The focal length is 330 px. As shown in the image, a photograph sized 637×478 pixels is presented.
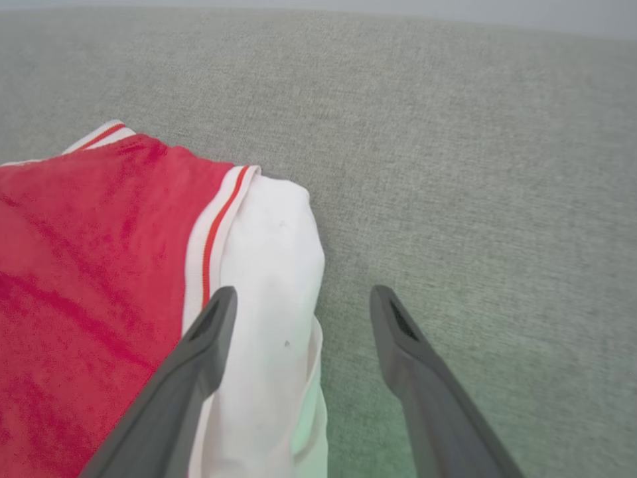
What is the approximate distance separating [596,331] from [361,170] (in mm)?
126

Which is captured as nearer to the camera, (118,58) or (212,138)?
(212,138)

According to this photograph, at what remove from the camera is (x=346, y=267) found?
159mm

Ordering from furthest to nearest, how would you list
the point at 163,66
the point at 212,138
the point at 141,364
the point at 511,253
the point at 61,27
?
the point at 61,27 > the point at 163,66 > the point at 212,138 > the point at 511,253 > the point at 141,364

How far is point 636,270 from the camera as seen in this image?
0.506 ft

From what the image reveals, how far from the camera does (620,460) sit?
0.410 feet

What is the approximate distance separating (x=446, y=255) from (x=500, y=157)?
0.225ft

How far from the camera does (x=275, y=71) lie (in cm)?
22.4

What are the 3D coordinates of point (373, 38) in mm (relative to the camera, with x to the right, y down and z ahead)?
(39, -144, 237)

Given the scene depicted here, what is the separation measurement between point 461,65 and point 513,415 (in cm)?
20.3

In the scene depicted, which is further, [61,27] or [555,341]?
[61,27]

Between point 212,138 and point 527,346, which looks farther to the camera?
point 212,138

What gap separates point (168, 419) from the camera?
63 mm

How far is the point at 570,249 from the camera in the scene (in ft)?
0.521

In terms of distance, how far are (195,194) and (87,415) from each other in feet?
0.334

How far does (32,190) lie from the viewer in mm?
158

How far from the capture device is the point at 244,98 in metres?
0.213

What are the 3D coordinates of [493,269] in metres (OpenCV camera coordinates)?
(0.080, 0.014, 0.156)

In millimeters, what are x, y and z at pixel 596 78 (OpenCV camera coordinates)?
(175, -101, 211)

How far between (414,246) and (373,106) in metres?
0.095

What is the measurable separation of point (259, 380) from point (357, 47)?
0.735ft

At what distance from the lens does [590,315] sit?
0.481 feet

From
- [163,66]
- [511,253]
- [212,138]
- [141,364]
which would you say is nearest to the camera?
[141,364]
